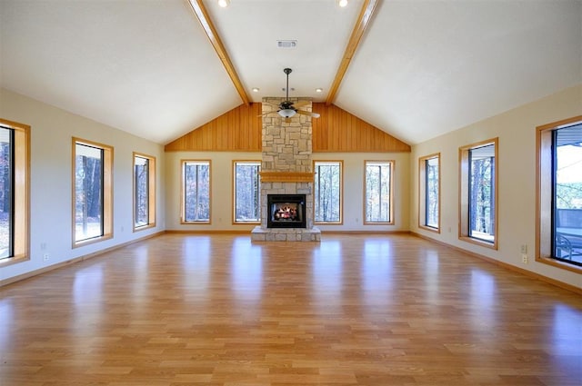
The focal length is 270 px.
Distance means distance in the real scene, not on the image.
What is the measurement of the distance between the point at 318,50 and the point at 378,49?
3.51ft

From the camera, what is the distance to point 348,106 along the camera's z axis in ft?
25.0

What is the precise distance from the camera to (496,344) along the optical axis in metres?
2.17

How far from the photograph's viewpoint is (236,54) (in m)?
5.12

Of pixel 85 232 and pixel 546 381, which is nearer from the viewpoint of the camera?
pixel 546 381

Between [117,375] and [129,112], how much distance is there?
517 cm

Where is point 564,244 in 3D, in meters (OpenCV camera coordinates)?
(3.80, 0.72, 3.78)

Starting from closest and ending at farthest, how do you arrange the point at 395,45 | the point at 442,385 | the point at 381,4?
the point at 442,385
the point at 381,4
the point at 395,45

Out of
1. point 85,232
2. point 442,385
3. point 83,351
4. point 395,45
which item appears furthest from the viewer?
point 85,232

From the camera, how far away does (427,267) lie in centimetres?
444

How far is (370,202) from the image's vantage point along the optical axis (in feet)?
27.0

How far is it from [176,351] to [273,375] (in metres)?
0.80

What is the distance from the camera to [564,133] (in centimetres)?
375

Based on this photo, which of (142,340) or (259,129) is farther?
(259,129)

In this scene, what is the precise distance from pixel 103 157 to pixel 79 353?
15.8 ft

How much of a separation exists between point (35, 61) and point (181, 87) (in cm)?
238

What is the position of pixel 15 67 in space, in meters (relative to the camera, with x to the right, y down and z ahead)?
(-3.42, -1.56, 3.38)

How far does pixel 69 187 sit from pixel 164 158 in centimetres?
362

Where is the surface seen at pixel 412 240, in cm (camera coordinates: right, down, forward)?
(314, 122, 702)

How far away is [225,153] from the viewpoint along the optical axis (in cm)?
816

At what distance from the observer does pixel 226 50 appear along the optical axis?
497 centimetres

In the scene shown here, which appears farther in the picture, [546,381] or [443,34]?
[443,34]

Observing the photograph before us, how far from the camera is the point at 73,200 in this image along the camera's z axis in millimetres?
4727
